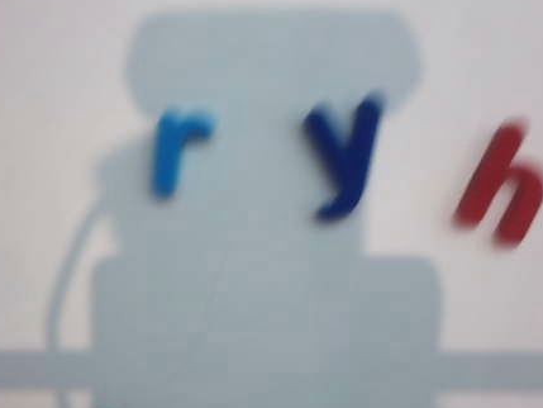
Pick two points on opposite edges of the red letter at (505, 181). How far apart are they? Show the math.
True size ≈ 2.1 cm
Edges: (477, 167), (541, 199)
Apparent size = √((541 − 477)² + (199 − 167)²) = 72 px
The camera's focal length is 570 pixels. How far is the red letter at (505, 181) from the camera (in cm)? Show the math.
Depth = focal length × true size ÷ apparent size = 570 × 2.1 ÷ 72 = 16.6 cm
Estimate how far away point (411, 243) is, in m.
0.178
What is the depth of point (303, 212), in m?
0.177
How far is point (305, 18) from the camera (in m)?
0.171
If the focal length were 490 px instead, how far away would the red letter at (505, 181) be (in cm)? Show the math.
Depth = focal length × true size ÷ apparent size = 490 × 2.1 ÷ 72 = 14.3 cm
